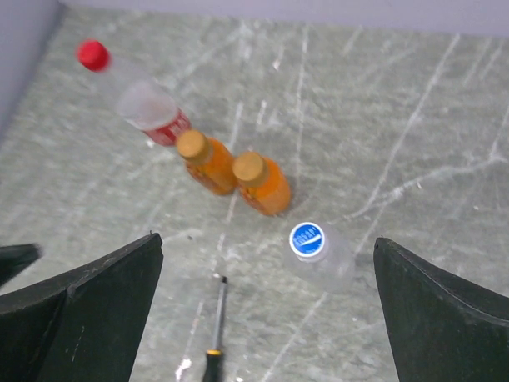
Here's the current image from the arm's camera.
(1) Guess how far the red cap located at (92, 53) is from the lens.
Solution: 39.1 centimeters or so.
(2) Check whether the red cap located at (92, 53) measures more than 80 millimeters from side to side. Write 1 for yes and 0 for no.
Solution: 0
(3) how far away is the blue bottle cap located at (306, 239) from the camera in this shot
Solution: 29.6 centimeters from the camera.
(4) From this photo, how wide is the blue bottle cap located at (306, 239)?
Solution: Close to 2.9 centimeters.
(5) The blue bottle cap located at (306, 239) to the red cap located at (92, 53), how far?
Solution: Somewhere around 31.0 centimeters.
